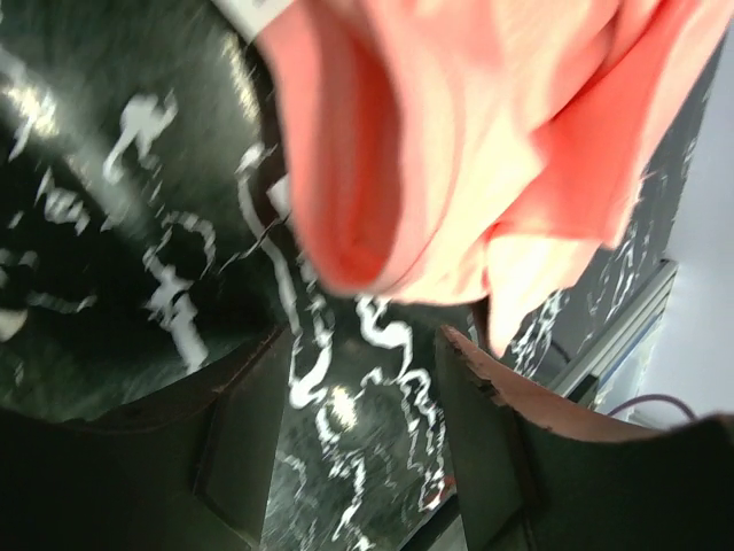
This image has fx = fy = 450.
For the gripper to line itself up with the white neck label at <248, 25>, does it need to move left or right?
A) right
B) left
B
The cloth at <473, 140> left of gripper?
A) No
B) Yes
A
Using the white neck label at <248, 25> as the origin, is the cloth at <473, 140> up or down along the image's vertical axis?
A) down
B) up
A
